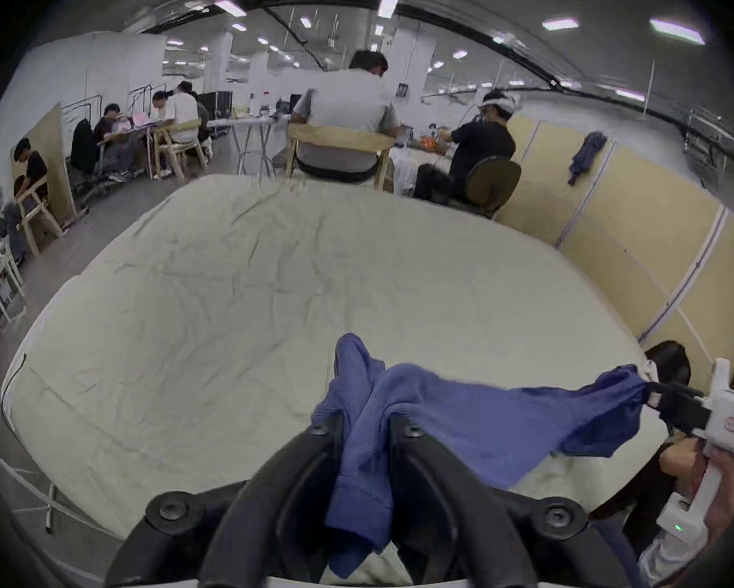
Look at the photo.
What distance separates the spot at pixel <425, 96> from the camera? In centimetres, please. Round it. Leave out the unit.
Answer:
479
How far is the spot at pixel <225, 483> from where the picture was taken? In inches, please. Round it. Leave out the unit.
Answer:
8
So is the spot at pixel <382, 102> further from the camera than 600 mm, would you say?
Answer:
yes
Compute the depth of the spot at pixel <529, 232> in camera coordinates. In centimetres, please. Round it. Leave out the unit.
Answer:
186
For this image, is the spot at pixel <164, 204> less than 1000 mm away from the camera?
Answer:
yes
